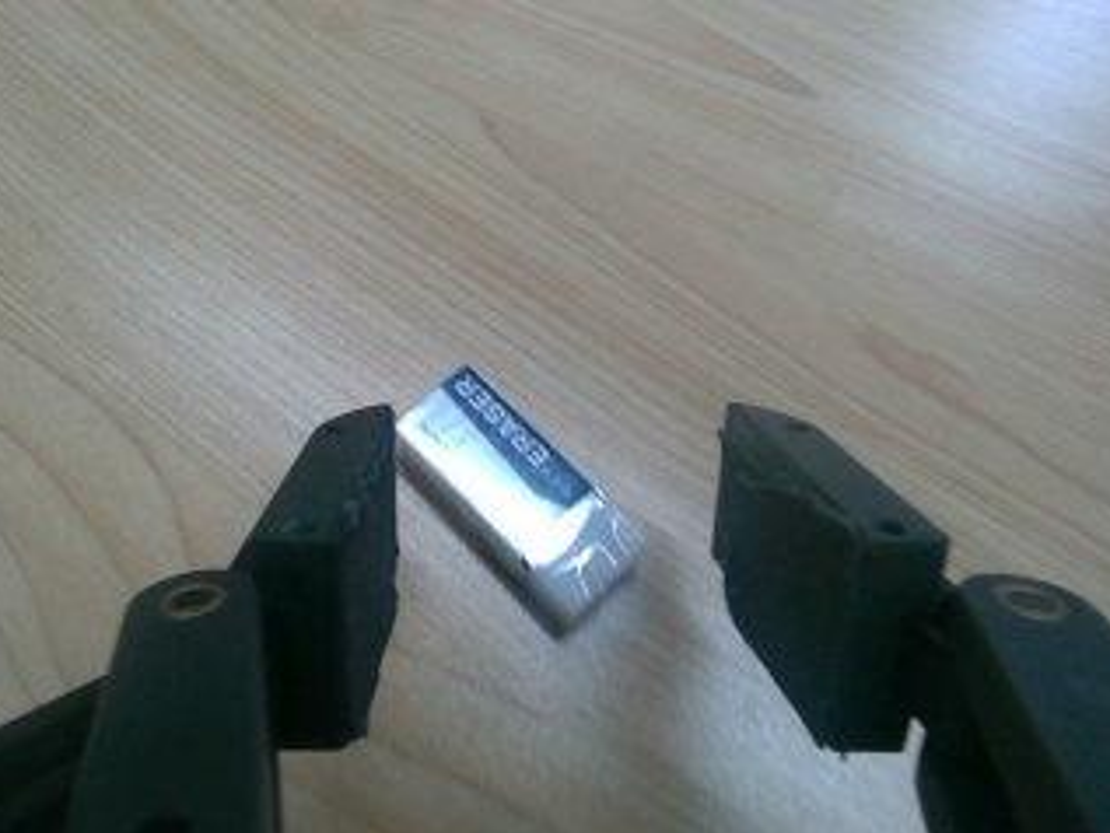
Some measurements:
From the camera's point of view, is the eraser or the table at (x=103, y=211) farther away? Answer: the table
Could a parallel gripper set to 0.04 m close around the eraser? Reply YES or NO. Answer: YES
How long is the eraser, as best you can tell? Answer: 0.043 m
